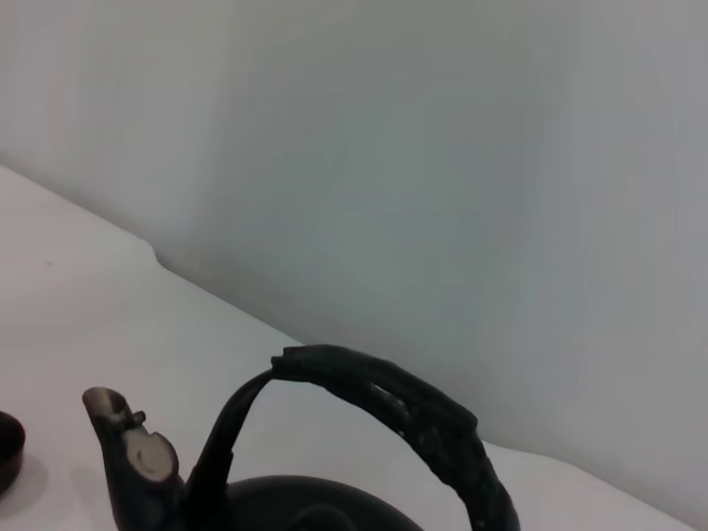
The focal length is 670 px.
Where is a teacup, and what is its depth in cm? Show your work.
Location: (9, 448)
Opposite edges: (12, 416), (12, 483)
Apparent size = 483 - 416 = 67 px
Physical size ≈ 3.4 cm
Distance from the camera = focal length × physical size / apparent size = 670 × 3.4 / 67 = 34.0 cm
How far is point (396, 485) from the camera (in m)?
0.373
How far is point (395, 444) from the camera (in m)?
0.406
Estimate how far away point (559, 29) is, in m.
0.370
